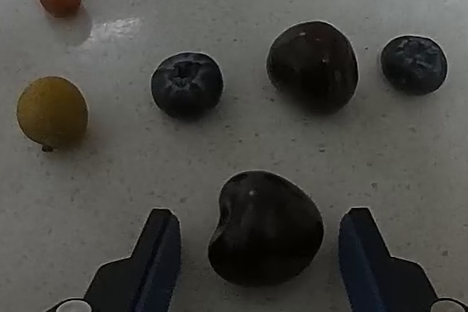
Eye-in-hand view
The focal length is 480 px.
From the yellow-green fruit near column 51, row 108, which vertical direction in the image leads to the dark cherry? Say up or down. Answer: down
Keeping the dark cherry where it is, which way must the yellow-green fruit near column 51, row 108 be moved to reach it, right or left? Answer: right
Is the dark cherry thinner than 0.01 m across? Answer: no
